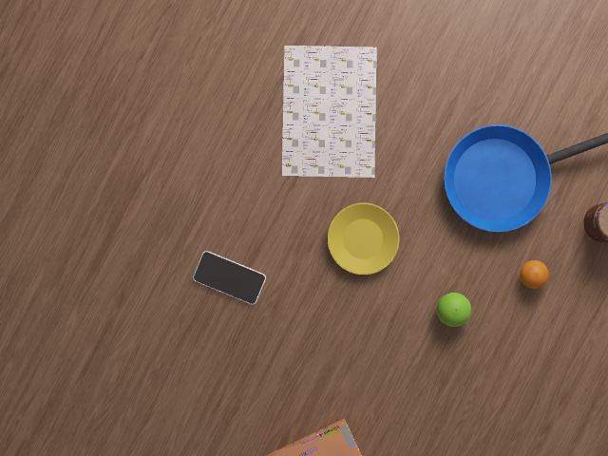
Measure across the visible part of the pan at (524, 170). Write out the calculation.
Actual size ≈ 20.6 cm
Edges: (520, 226), (528, 134)
Size in pixels = sqrt((528 - 520)^2 + (226 - 134)^2) = 92 px
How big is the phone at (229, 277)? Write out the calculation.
Actual size ≈ 15.4 cm
Edges: (197, 264), (261, 290)
Size in pixels = sqrt((261 - 197)^2 + (290 - 264)^2) = 69 px
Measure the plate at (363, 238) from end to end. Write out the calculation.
Actual size ≈ 15.8 cm
Edges: (363, 203), (363, 274)
Size in pixels = 274 - 203 = 71 px
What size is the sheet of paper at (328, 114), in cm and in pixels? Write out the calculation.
Actual size ≈ 29.5 cm
Edges: (328, 176), (330, 47)
Size in pixels = sqrt((330 - 328)^2 + (176 - 47)^2) = 129 px
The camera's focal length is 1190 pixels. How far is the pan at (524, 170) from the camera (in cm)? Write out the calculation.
Depth = focal length * actual size / size in pixels = 1190 * 20.6 / 92 = 266.5 cm
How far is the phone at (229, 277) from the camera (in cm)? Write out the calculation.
Depth = focal length * actual size / size in pixels = 1190 * 15.4 / 69 = 265.6 cm
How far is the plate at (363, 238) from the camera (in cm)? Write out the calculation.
Depth = focal length * actual size / size in pixels = 1190 * 15.8 / 71 = 264.8 cm
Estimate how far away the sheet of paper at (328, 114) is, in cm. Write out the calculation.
Depth = focal length * actual size / size in pixels = 1190 * 29.5 / 129 = 272.1 cm
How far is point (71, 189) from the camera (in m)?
2.688
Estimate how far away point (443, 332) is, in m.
2.679
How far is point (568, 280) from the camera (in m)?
2.684
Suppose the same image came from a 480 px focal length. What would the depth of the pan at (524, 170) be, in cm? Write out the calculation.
Depth = focal length * actual size / size in pixels = 480 * 20.6 / 92 = 107.5 cm
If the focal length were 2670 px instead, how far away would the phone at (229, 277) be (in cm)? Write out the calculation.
Depth = focal length * actual size / size in pixels = 2670 * 15.4 / 69 = 595.9 cm
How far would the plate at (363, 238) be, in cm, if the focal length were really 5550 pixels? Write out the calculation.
Depth = focal length * actual size / size in pixels = 5550 * 15.8 / 71 = 1235.1 cm
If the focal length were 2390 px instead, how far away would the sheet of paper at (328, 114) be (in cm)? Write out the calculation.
Depth = focal length * actual size / size in pixels = 2390 * 29.5 / 129 = 546.6 cm
